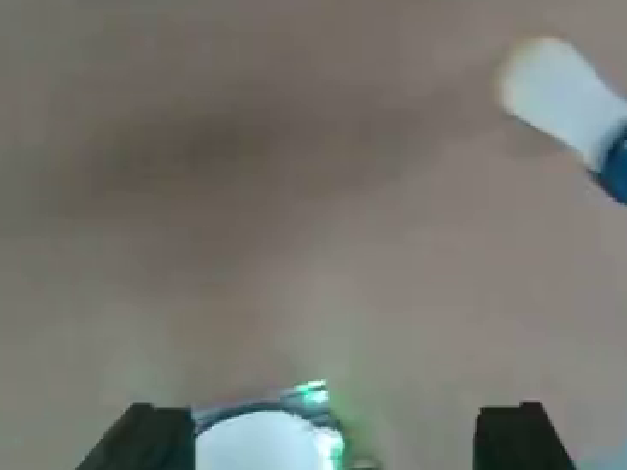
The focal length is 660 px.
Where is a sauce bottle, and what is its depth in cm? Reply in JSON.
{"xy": [562, 106], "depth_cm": 47.9}
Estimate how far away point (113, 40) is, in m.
0.444
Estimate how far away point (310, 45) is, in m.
0.485
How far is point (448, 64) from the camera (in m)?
0.525
